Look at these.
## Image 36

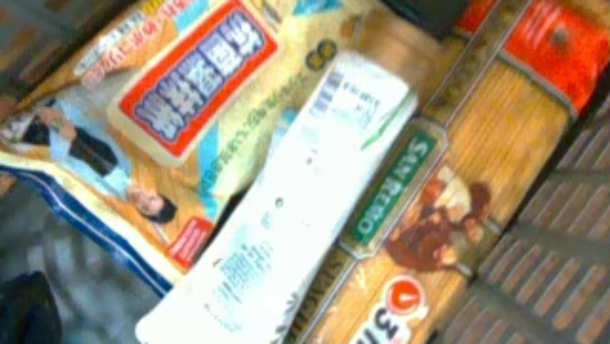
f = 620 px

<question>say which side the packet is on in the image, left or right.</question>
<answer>Right.</answer>
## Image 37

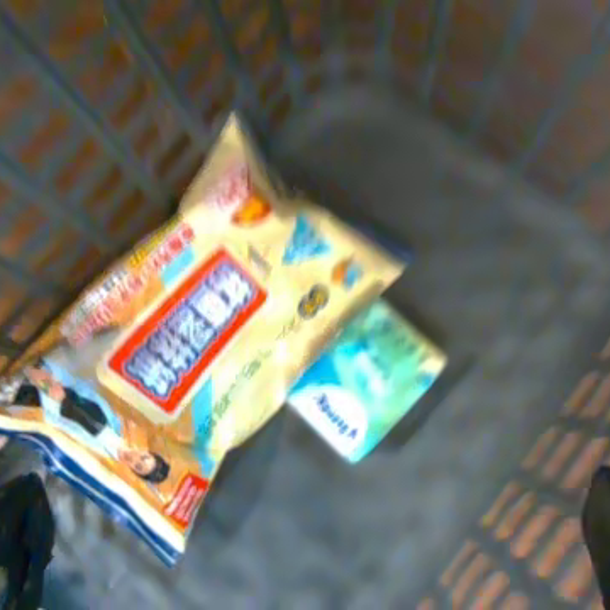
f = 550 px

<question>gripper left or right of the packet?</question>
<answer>Right.</answer>
